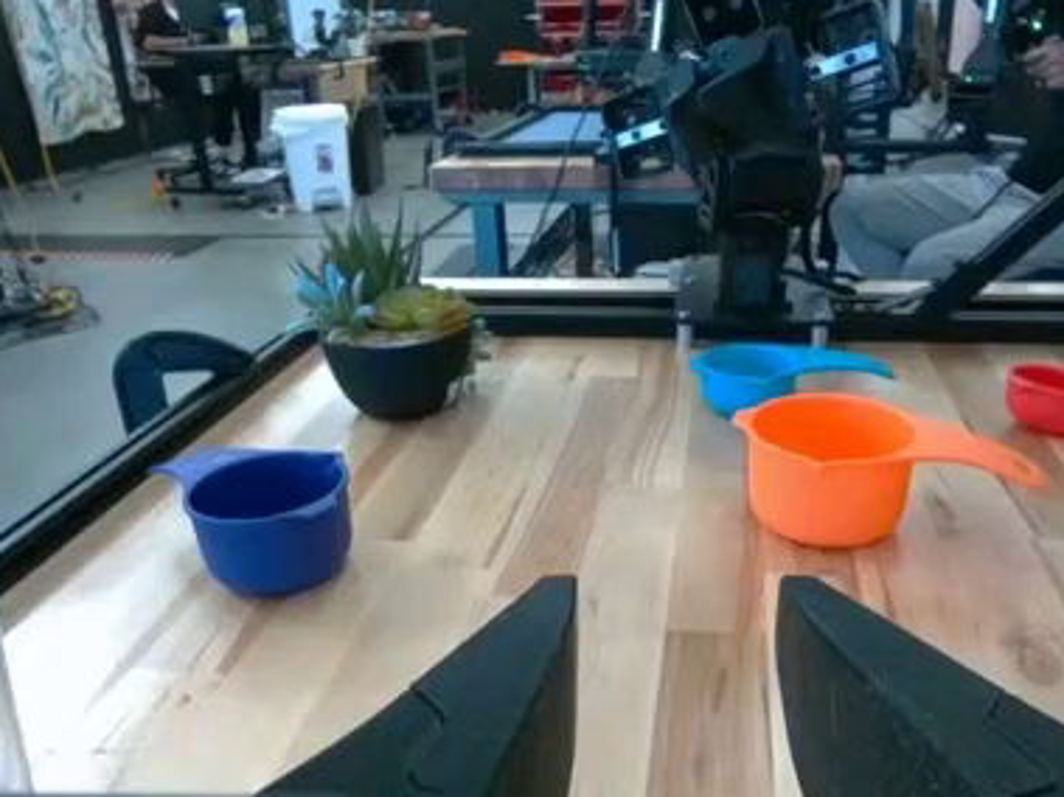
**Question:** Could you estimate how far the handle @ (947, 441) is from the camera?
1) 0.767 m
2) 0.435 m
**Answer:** 2) 0.435 m

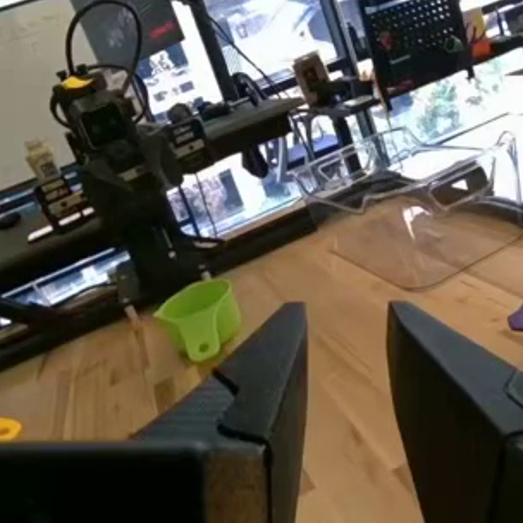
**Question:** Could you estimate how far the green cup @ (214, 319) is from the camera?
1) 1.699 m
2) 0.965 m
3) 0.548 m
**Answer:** 3) 0.548 m

